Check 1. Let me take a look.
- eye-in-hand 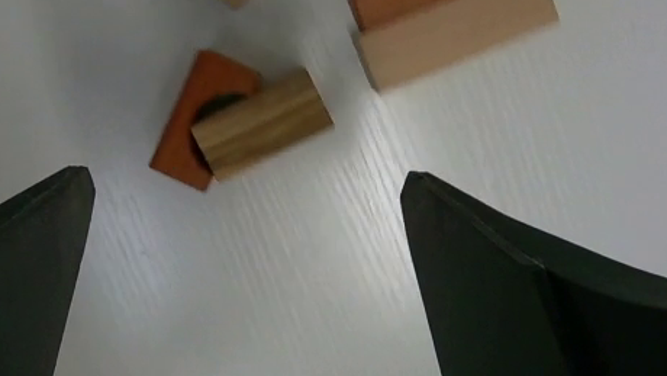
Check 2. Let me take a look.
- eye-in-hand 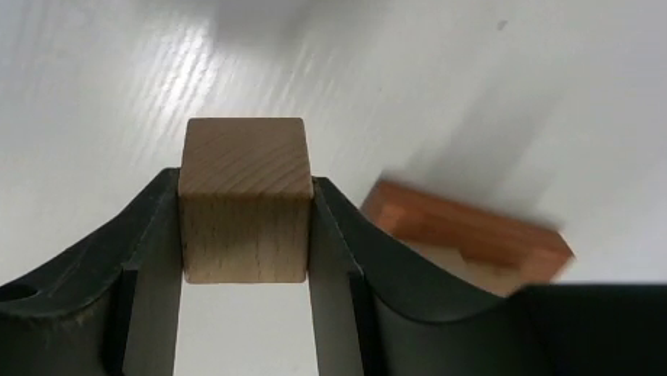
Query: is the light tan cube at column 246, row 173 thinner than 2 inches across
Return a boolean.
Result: True
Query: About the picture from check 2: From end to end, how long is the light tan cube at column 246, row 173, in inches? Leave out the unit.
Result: 1.6
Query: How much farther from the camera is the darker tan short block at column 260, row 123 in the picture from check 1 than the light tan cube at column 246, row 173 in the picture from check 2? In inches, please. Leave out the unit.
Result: 5.1
